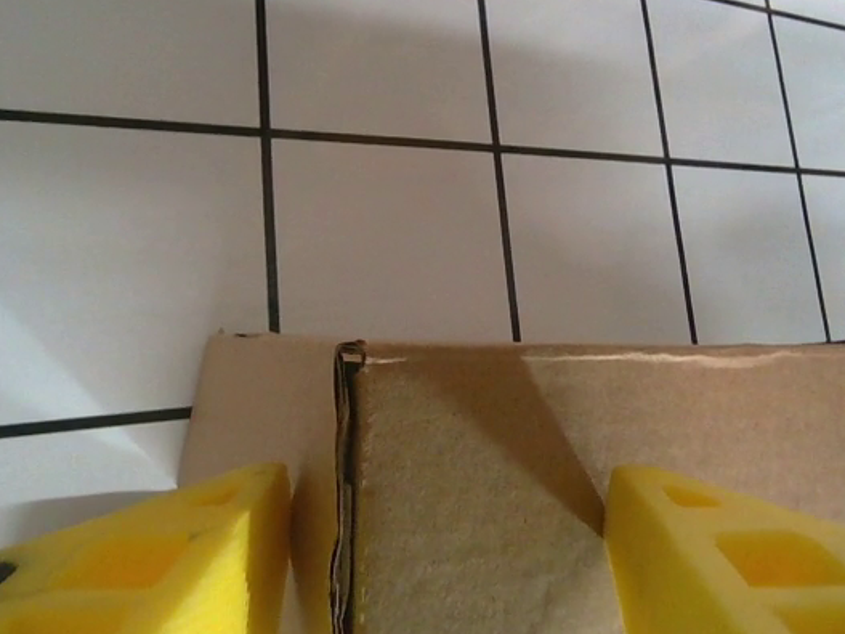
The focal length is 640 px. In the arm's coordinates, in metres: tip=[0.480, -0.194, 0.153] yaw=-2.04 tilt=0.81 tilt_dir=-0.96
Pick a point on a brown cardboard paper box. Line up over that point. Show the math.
Brown cardboard paper box: at (477, 453)
Spot straight below the gripper: (449, 496)
Offset right in the picture ~ -0.002 m
Offset up in the picture ~ 0.007 m
Picture right, in the arm's axes = (cos(yaw), sin(yaw)) = (cos(-2.04), sin(-2.04)) = (-0.452, -0.892)
Picture up, in the arm's axes = (-sin(yaw), cos(yaw)) = (0.892, -0.452)
Move = offset right * picture right + offset up * picture up = -0.002 * (-0.452, -0.892) + 0.007 * (0.892, -0.452) = (0.007, -0.001) m
New position = tip + move = (0.480, -0.194) + (0.007, -0.001) = (0.487, -0.195) m
Distance to move = sqrt(0.007**2 + (-0.001)**2) = 0.007 m
Lined up to begin with (within 0.02 m)? 0.007 < 0.02, so yes
